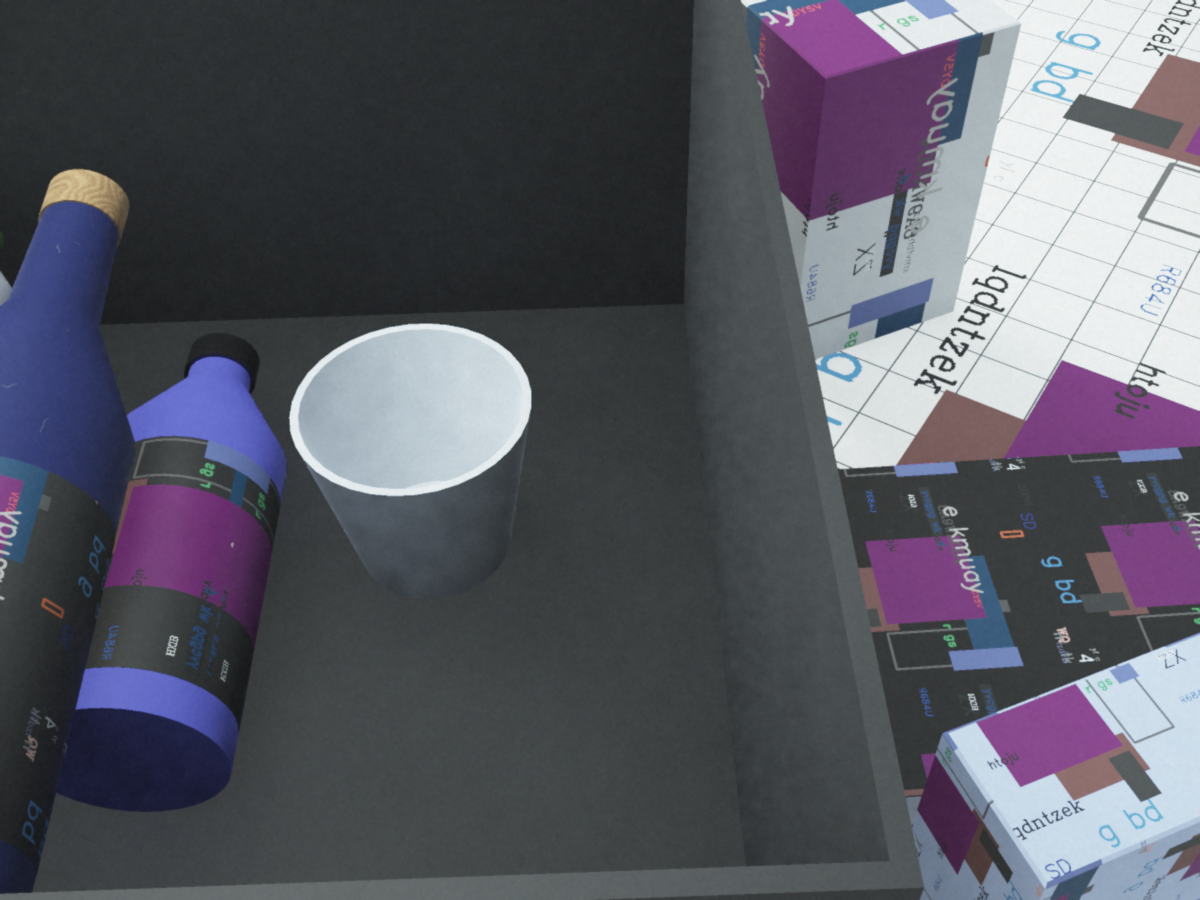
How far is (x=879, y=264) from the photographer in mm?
583

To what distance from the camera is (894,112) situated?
52.2cm

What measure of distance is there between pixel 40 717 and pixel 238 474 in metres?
0.144

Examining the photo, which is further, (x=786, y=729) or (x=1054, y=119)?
(x=1054, y=119)

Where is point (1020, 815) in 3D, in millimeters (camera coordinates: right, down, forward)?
(85, 74, 260)

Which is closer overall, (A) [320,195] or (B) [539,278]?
(A) [320,195]

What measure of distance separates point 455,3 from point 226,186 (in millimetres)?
139

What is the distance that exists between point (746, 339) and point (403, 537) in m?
0.162

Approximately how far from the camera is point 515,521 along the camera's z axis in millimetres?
544

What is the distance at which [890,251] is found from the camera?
580 mm

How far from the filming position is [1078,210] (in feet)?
2.247

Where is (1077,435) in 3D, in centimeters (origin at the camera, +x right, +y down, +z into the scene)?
(21.3, -0.6, 57.5)

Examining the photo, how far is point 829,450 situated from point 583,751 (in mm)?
231

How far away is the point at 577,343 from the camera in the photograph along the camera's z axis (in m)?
0.618

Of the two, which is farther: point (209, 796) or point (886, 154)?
point (886, 154)

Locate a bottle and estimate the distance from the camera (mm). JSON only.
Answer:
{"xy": [181, 593], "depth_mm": 442}

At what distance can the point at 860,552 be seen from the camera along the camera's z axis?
493mm

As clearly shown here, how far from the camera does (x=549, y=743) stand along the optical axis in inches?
18.59
